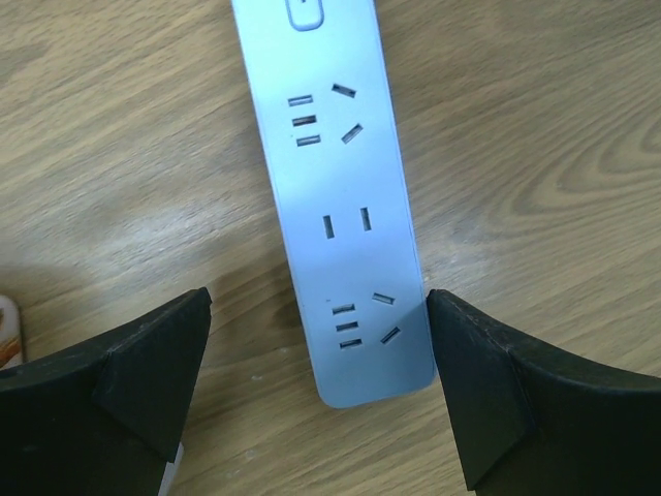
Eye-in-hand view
Question: What's the spatial distance between the point at (443,454) and the pale lilac power strip at (346,227)?
A) 25 millimeters
B) 255 millimeters
C) 118 millimeters
D) 54 millimeters
Answer: C)

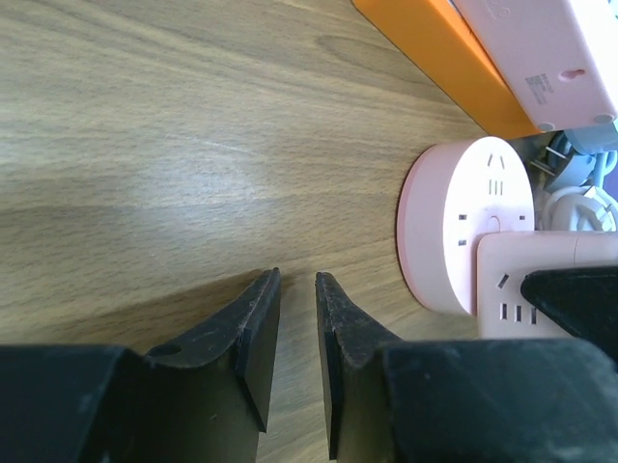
Question: What's the spatial distance between the cube plug at (512,260) and the round pink socket at (463,222)?
A) 15 millimeters
B) 28 millimeters
C) 8 millimeters
D) 51 millimeters
Answer: B)

